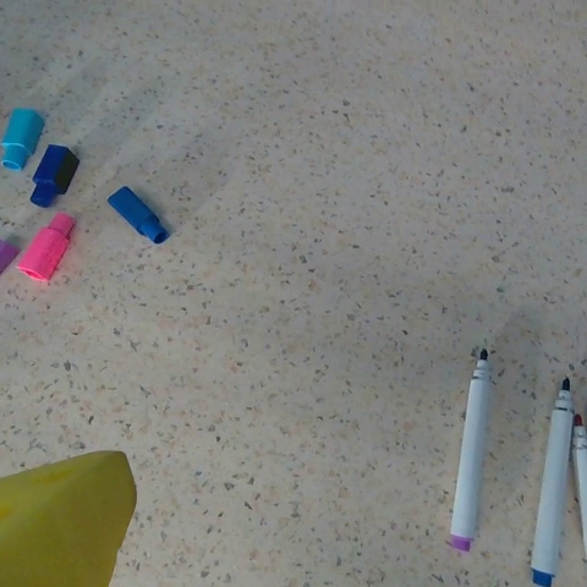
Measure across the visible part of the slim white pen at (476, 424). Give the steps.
Physical span ≈ 8.5 cm
Opposite edges: (460, 549), (486, 352)
Apparent span = √((486 - 460)² + (549 - 352)²) = 199 px
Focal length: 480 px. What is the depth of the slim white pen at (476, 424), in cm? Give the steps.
Distance = focal length · physical span / apparent span = 480 · 8.5 / 199 = 20.5 cm
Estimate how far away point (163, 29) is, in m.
0.304
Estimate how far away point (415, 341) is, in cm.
23.5
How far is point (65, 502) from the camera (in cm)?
7.5
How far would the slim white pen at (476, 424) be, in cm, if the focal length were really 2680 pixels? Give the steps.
Distance = focal length · physical span / apparent span = 2680 · 8.5 / 199 = 114.5 cm
